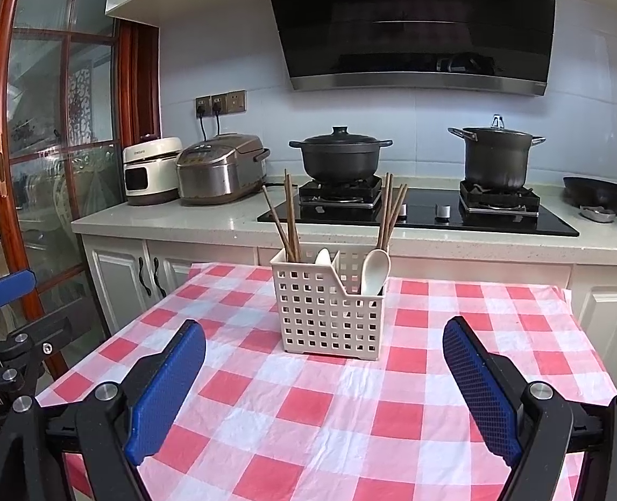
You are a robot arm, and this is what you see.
Pick the nearer of the point at (158, 210) and the point at (360, 431).
The point at (360, 431) is nearer the lens.
Estimate the extra distance from the camera to the point at (543, 174) compared with the point at (168, 327).
0.447 meters, approximately.
Roughly how far is the point at (530, 181) from the point at (168, 327) in the actual scene?
Looks like 1.243 meters.
